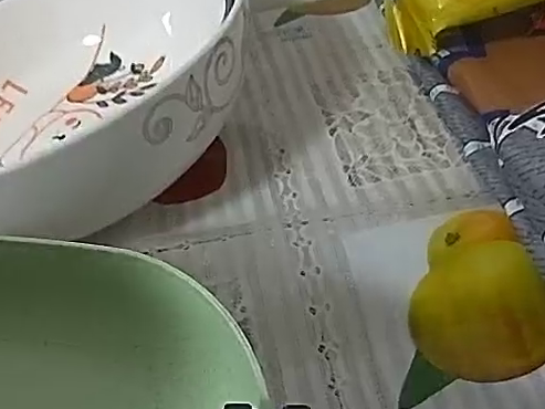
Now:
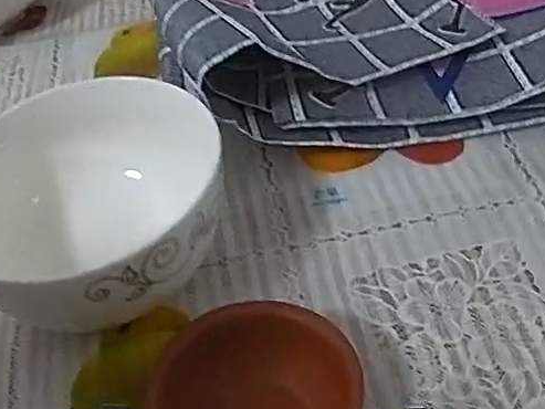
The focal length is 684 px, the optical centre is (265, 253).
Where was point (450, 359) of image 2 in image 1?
out of view
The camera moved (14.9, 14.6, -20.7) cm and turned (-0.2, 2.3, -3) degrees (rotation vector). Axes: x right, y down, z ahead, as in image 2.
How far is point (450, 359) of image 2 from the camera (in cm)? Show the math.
Same point in image 1: out of view, so can't triangulate
Depth by eye ≈ 25.2 cm
